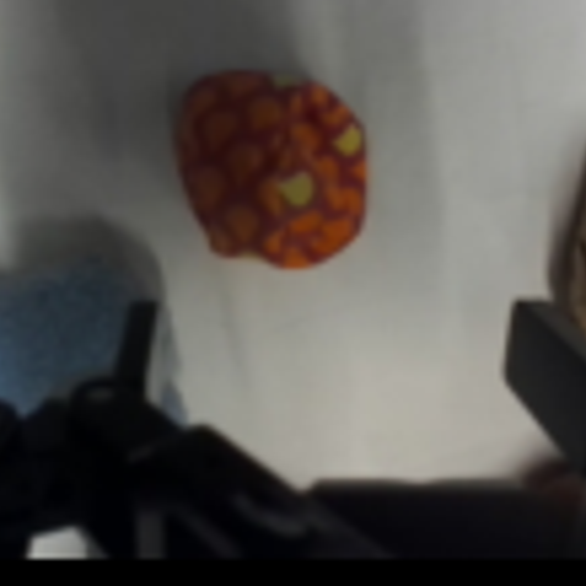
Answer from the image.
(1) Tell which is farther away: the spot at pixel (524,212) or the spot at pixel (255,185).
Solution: spot at pixel (524,212)
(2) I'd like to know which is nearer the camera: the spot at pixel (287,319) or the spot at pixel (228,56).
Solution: spot at pixel (228,56)
